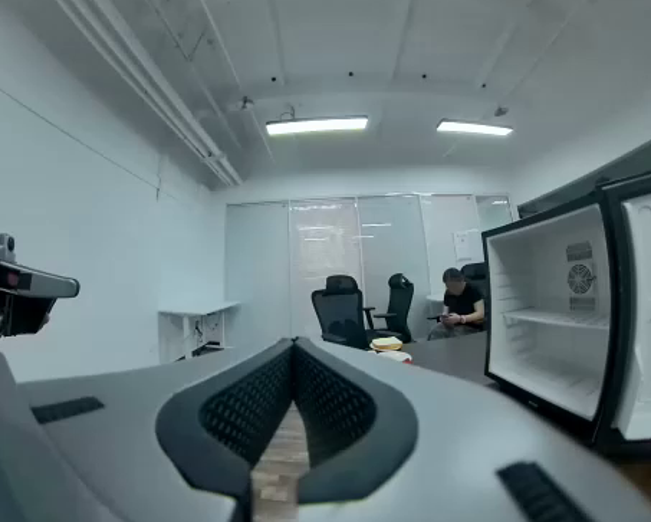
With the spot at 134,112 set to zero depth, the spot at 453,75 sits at 0.75 m.
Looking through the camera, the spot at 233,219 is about 3.44 m away.
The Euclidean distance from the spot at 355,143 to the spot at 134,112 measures 3.42 m.
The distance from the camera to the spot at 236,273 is 3.36 m.
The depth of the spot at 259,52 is 1.92 m.
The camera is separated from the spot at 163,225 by 2.25 m.
